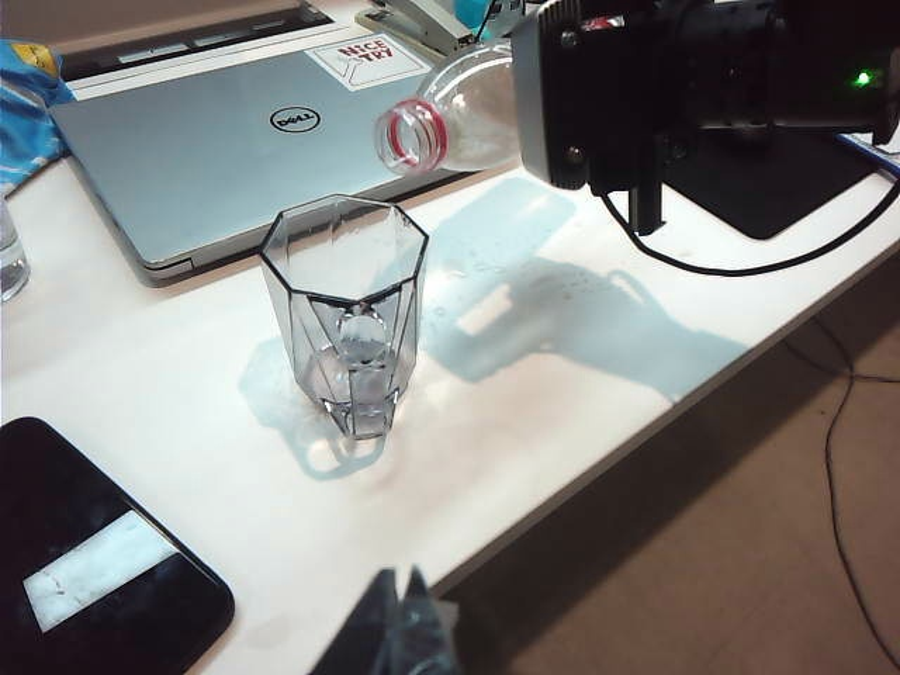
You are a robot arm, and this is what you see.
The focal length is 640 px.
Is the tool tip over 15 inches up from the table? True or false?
false
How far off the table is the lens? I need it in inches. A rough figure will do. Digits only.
12
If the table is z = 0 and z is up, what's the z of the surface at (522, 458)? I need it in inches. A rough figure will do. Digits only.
0
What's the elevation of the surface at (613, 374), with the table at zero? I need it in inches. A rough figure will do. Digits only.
0
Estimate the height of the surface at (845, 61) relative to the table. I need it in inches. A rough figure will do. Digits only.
8
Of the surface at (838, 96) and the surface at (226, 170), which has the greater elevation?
surface at (838, 96)
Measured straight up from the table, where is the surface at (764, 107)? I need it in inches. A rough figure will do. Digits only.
7
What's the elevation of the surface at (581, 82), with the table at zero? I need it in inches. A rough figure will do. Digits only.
7
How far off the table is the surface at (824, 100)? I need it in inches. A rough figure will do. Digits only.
7
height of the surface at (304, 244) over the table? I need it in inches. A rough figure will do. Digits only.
3
